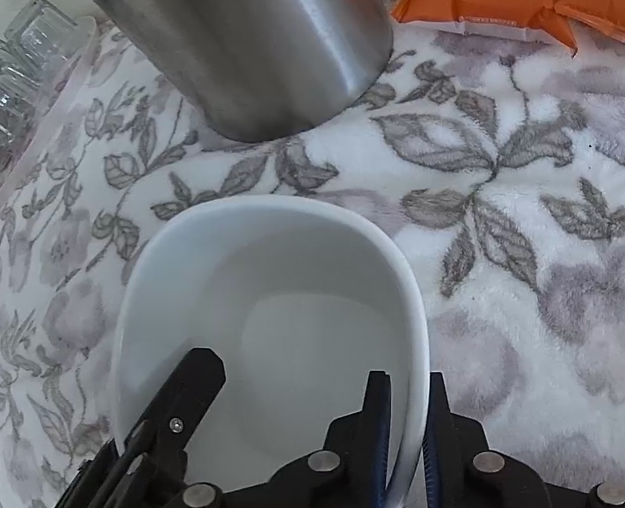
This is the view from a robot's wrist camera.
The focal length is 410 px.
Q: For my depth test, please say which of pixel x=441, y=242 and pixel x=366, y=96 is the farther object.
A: pixel x=366, y=96
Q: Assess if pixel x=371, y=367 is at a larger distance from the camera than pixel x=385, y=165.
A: no
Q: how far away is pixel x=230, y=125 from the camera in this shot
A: approximately 8in
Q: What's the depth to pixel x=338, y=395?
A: approximately 6in
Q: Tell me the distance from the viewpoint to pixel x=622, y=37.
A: approximately 6in
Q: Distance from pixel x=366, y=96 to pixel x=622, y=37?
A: approximately 6in
